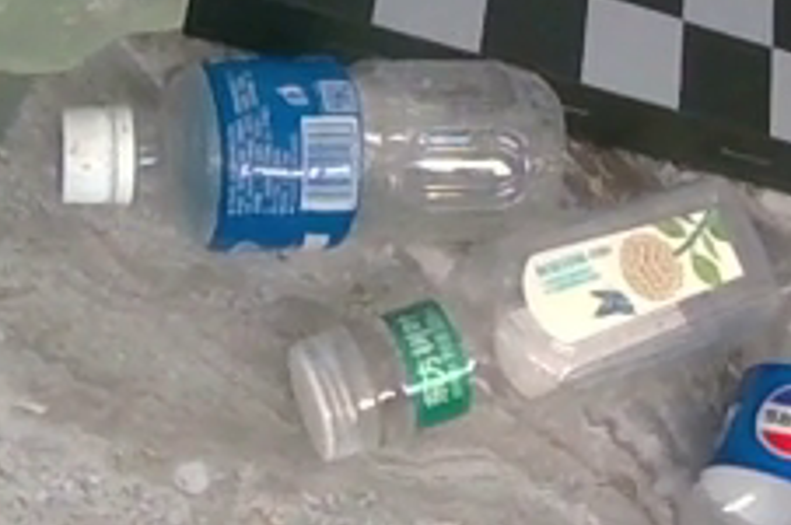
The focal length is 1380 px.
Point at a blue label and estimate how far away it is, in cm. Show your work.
Pixel: (292, 145)
Endpoints: (281, 62), (288, 247)
Size in the image = √((288 − 281)² + (247 − 62)²) = 185 px
Actual size ≈ 5.9 cm
Distance from the camera = focal length × actual size / size in the image = 1380 × 5.9 / 185 = 44.0 cm
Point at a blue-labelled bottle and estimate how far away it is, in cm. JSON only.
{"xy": [782, 495], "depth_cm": 45.5}
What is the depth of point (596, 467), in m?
0.490
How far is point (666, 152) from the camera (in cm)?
54.2
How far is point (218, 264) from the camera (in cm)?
46.4
